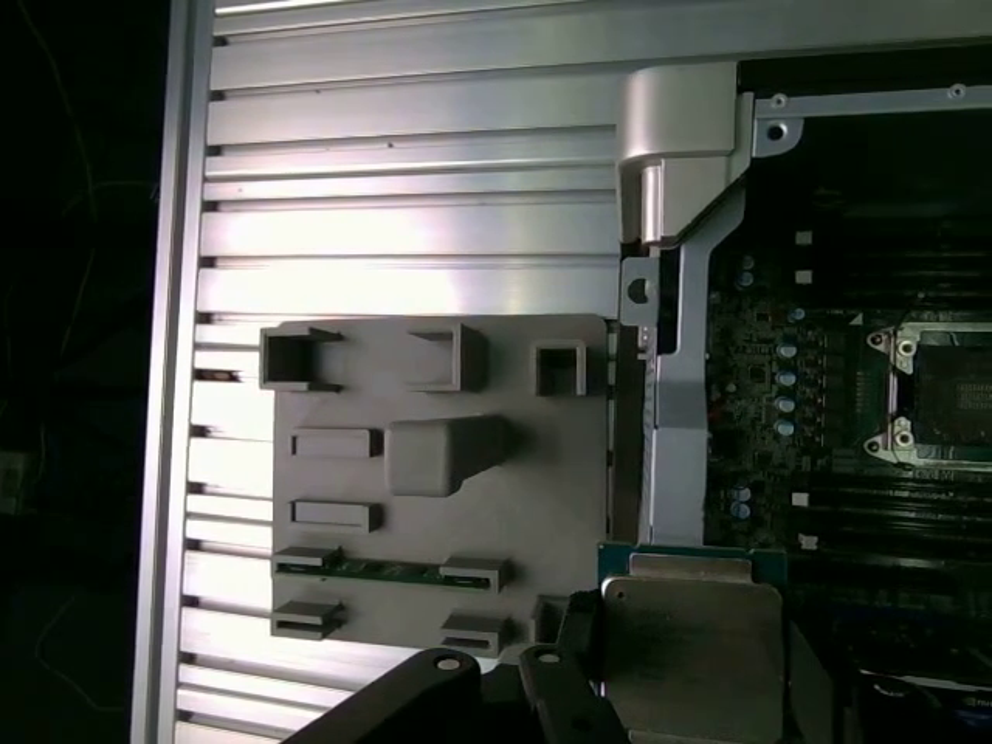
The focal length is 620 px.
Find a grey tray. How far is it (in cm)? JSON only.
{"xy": [436, 467], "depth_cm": 23.2}
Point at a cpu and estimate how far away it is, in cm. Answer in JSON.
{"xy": [690, 659], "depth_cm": 12.0}
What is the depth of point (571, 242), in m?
0.348
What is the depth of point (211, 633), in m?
0.392
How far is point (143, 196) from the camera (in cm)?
129.1
